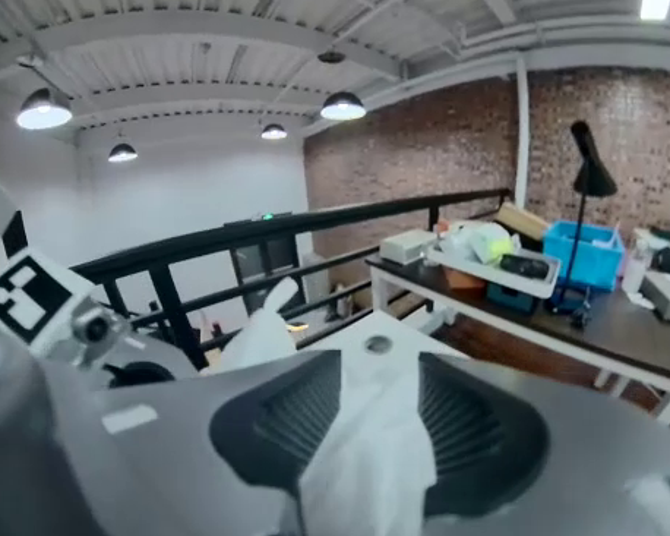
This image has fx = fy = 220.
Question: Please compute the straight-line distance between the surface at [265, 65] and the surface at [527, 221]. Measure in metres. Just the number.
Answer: 3.93

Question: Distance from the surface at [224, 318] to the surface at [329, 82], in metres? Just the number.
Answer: 5.85

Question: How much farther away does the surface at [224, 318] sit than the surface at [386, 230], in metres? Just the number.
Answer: 1.62

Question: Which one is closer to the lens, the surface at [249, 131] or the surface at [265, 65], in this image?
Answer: surface at [265, 65]

